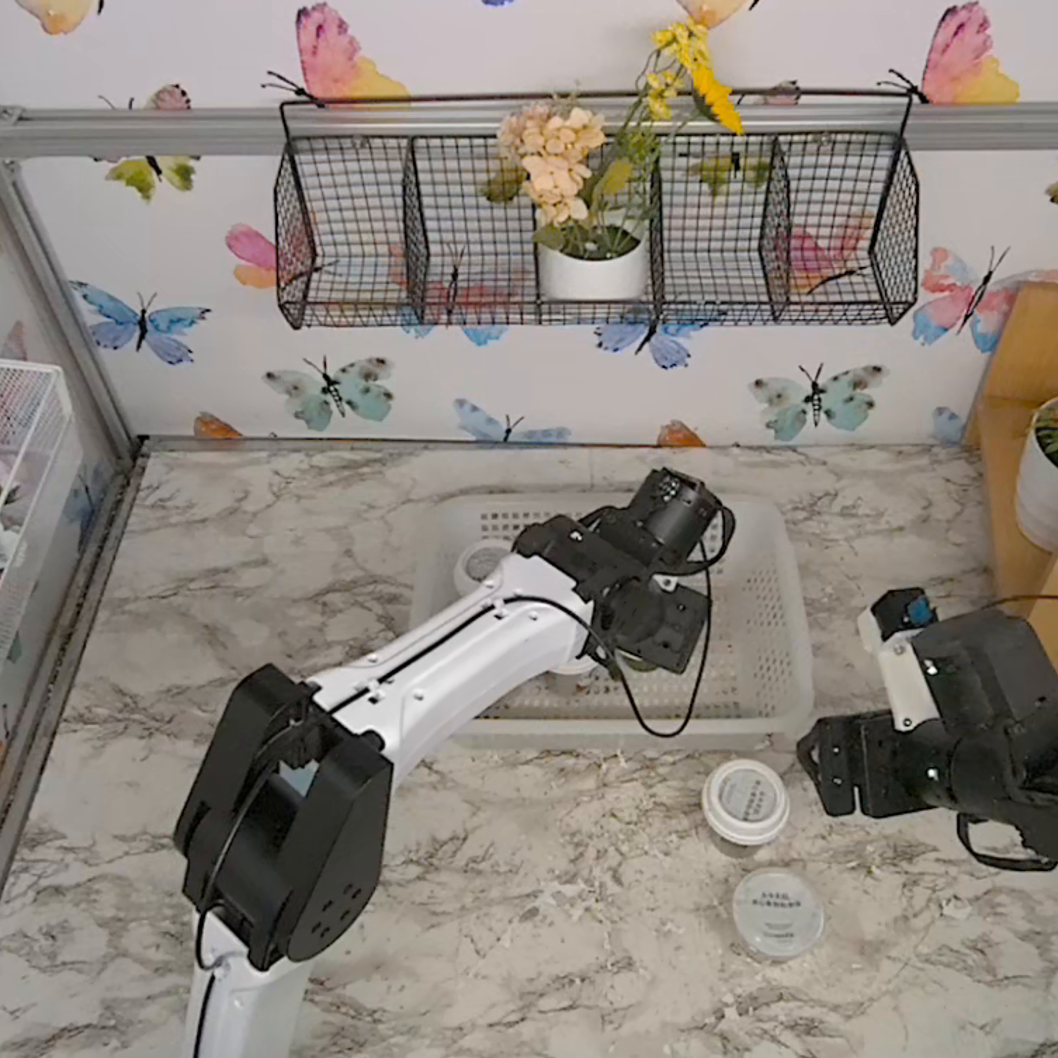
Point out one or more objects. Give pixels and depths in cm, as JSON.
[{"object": "yogurt cup without cap", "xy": [779, 913], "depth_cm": 83.5}, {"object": "white pot beige flowers", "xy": [590, 243], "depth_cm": 94.0}]
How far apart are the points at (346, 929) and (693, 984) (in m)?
0.40
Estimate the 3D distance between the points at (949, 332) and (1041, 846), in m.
0.71
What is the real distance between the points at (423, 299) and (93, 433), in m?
0.48
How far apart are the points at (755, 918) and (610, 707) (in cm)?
25.4
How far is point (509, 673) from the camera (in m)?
0.60
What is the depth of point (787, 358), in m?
1.17
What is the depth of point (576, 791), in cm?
96.0
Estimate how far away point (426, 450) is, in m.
1.25
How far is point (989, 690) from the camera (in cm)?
59.7
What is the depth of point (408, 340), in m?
1.16
